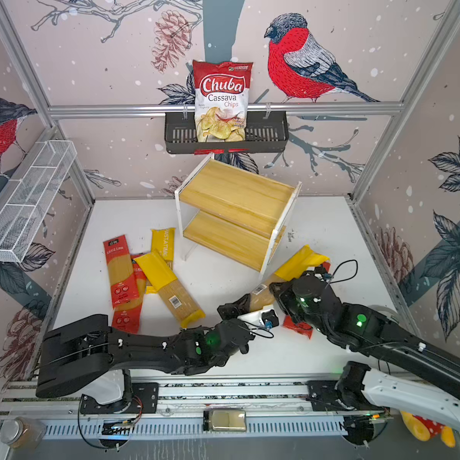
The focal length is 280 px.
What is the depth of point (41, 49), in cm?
81.8
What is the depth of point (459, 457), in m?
0.688
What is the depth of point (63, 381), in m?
0.415
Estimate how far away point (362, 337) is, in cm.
50.4
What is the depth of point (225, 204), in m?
0.761
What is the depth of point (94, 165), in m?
1.150
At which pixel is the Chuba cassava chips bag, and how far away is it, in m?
(222, 89), 0.852 m
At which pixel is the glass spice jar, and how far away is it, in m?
(18, 432), 0.614 m
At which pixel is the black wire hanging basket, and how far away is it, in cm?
(263, 134), 108.5 cm
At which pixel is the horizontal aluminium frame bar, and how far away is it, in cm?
(249, 107), 89.1 cm
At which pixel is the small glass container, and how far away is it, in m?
(217, 420), 0.678 m
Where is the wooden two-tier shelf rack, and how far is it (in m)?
(237, 214), 0.737 m
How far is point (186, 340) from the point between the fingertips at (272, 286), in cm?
29.2
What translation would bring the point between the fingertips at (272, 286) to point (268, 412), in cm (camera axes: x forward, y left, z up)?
-3.7, 1.8, -31.9
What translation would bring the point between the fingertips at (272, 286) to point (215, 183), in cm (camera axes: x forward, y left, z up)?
5.2, 15.4, 28.8
